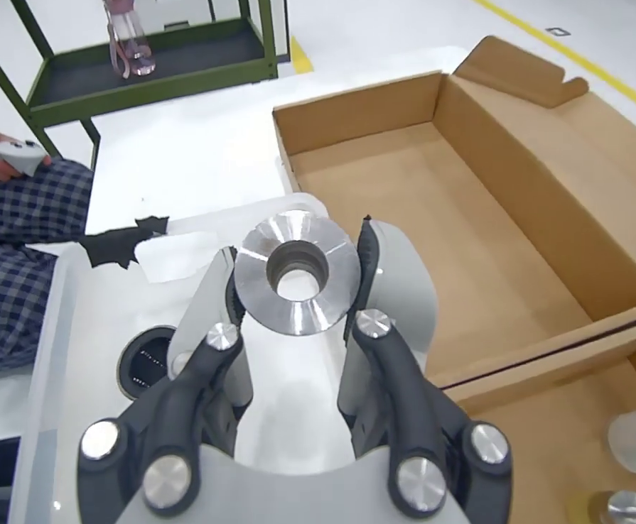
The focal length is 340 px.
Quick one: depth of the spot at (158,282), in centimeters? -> About 29.0 cm
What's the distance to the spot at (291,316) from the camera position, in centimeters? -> About 10.4 cm
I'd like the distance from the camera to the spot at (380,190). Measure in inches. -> About 15.0 in
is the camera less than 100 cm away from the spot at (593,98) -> Yes
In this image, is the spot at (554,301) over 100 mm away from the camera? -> Yes
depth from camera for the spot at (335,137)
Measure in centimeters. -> About 41.7 cm
